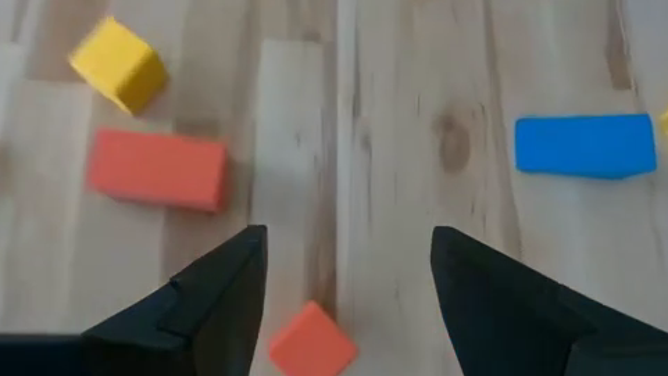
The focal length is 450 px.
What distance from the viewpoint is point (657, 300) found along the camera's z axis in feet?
0.815

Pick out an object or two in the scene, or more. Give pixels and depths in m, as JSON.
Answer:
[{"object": "small red cube", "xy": [313, 347], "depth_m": 0.196}]

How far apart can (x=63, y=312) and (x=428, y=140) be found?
20.7 cm

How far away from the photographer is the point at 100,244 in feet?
0.729

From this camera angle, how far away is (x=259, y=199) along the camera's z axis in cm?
23.6

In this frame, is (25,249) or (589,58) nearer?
(25,249)

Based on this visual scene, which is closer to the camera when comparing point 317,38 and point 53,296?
point 53,296

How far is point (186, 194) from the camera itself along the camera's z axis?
8.00 inches

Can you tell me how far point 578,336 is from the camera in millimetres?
61

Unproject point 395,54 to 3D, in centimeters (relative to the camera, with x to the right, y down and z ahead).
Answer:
(3.5, -7.8, 26.0)

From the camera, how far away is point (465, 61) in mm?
265

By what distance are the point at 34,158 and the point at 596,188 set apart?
306mm

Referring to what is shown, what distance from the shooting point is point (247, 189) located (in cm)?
23.6

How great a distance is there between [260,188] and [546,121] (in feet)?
0.530

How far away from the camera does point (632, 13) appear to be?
0.284 m

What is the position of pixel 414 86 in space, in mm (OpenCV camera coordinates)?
(46, -58, 258)

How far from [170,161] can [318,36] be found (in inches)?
4.49
